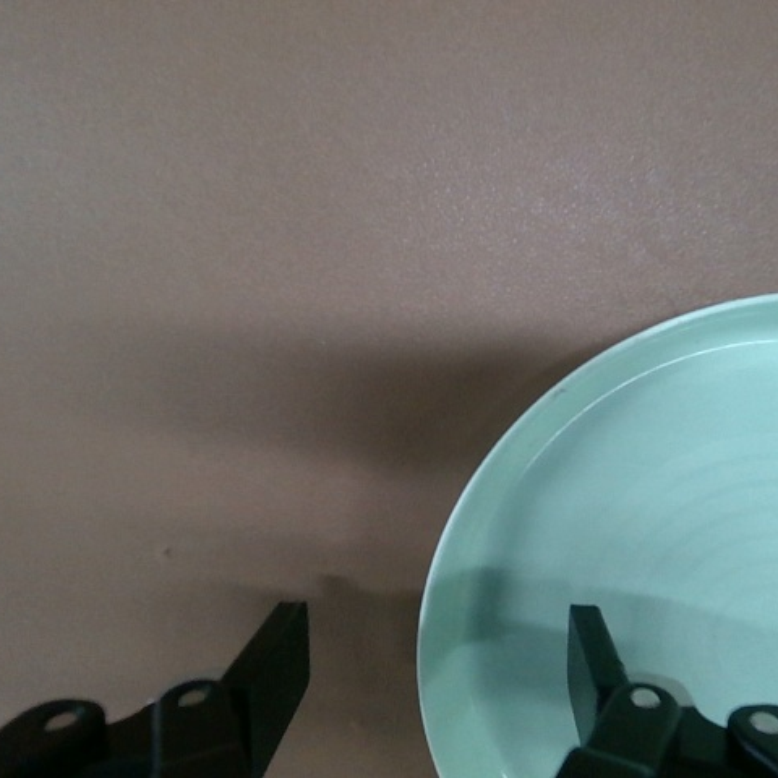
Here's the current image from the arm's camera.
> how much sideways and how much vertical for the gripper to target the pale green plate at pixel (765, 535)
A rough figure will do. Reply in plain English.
It needs 8 cm to the right and 3 cm up.
